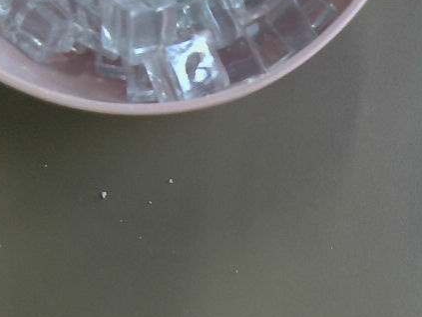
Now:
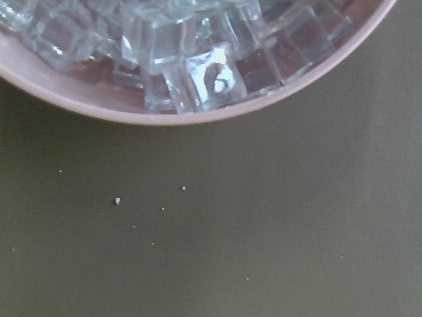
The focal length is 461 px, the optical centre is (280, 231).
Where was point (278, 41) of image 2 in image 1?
[261, 29]
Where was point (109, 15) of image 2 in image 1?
[88, 5]
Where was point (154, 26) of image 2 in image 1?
[132, 14]
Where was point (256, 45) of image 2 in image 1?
[239, 33]
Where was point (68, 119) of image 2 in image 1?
[52, 113]
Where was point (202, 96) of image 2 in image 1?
[183, 85]
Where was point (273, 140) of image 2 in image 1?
[261, 131]
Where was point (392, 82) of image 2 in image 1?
[380, 71]
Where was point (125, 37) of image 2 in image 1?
[104, 27]
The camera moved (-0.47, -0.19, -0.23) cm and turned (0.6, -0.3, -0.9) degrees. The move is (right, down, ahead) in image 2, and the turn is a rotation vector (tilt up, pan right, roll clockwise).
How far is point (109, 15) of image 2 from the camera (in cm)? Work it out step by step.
In image 1: (88, 5)
Lens distortion: small
With the camera's turn undone = (88, 5) rotated by (-0.6, 0.3, 0.9) degrees = (95, 8)
Disparity in x = 95 − 109 = -14 px
Pixels from centre = 95 − 280 = -185 px
Depth = (focal length × move right − pixels from centre × move ahead) ÷ disparity = (461 × (-0.47) − (-185) × (-0.23)) ÷ (-14) = (-216.67 − 42.55) ÷ (-14) = -259.22 ÷ (-14) = 18.5 cm
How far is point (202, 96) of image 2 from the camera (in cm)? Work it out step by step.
In image 1: (183, 85)
Lens distortion: small
With the camera's turn undone = (183, 85) rotated by (-0.6, 0.3, 0.9) degrees = (188, 89)
Disparity in x = 188 − 202 = -14 px
Pixels from centre = 188 − 280 = -92 px
Depth = (focal length × move right − pixels from centre × move ahead) ÷ disparity = (461 × (-0.47) − (-92) × (-0.23)) ÷ (-14) = (-216.67 − 21.16) ÷ (-14) = -237.83 ÷ (-14) = 17.0 cm
